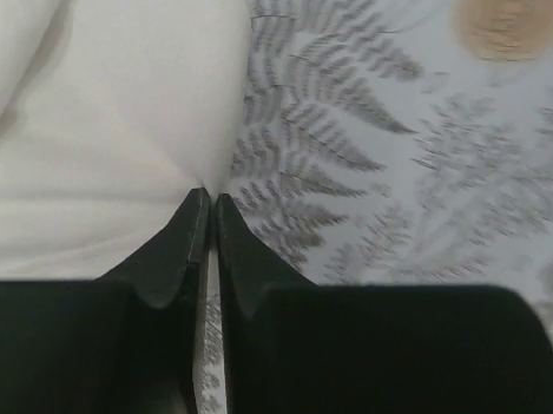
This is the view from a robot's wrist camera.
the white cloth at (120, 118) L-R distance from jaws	left: 4 centimeters
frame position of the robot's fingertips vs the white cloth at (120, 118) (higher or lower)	lower
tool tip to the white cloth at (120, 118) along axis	4 centimeters
